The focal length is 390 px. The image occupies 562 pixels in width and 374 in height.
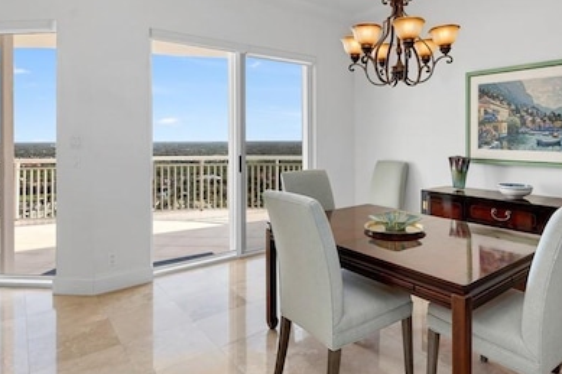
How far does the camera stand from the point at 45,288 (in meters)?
3.77

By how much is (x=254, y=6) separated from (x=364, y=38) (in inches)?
93.6

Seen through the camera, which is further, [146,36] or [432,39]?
[146,36]

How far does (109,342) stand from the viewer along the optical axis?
2.75 metres

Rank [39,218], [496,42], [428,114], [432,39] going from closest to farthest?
[432,39], [496,42], [428,114], [39,218]

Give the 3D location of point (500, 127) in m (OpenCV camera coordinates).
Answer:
(1.94, -0.52, 3.19)

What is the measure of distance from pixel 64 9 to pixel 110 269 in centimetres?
216

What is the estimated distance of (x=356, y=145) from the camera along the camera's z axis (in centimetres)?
494

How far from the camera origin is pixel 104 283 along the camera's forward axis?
3.57m

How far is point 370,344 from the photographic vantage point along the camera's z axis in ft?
8.25

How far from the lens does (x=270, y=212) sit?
201 cm

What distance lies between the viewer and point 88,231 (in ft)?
11.6

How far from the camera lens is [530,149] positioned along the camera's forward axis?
299cm

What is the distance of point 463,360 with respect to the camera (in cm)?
148

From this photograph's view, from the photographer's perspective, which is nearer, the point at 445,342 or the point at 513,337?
the point at 513,337

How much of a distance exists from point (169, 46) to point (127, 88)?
82cm

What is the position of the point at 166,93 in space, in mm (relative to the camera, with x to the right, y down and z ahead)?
(-1100, -951, 4029)

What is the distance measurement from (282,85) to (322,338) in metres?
3.29

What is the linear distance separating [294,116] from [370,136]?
3.19ft

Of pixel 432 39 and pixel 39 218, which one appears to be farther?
pixel 39 218

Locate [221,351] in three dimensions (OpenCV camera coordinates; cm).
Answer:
(-32, 96, 255)

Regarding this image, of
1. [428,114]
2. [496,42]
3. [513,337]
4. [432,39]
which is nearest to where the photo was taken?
[513,337]

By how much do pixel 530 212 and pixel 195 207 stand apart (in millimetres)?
4040
